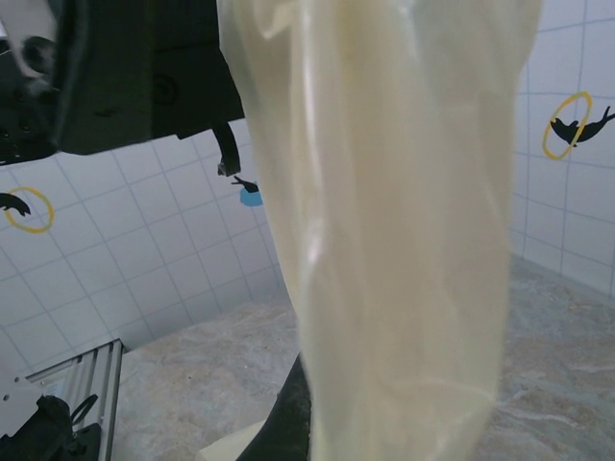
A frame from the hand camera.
Out of the spot at (x=513, y=225) and the spot at (x=531, y=102), which is closer in? Use a full sentence.
Of the spot at (x=513, y=225) and the spot at (x=531, y=102), nearest the camera position is the spot at (x=531, y=102).
What distance separates the spot at (x=178, y=359) from the camera? Answer in inches. No need to be exact. Use a full sentence.
Along the camera's viewing axis, the spot at (x=178, y=359) is 26 inches out.
In this image, which is closer: the spot at (x=187, y=183) or the spot at (x=60, y=100)? Use a full sentence.
Between the spot at (x=187, y=183) and the spot at (x=60, y=100), the lens is nearest to the spot at (x=60, y=100).
